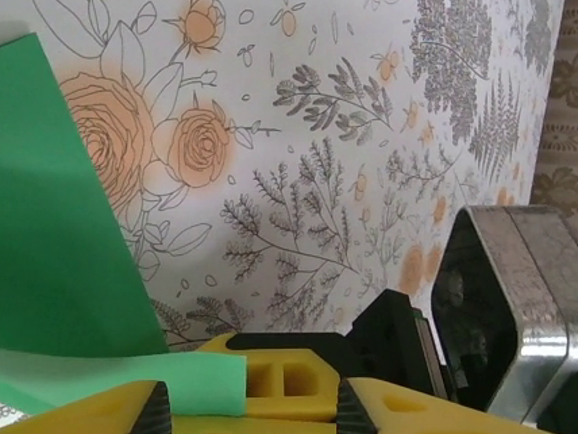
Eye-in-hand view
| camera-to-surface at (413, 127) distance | 320 millimeters |
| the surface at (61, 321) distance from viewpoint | 133 millimeters |
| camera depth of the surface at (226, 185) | 187 millimeters |
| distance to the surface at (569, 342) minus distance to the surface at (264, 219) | -106 millimeters |
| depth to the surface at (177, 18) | 155 millimeters |
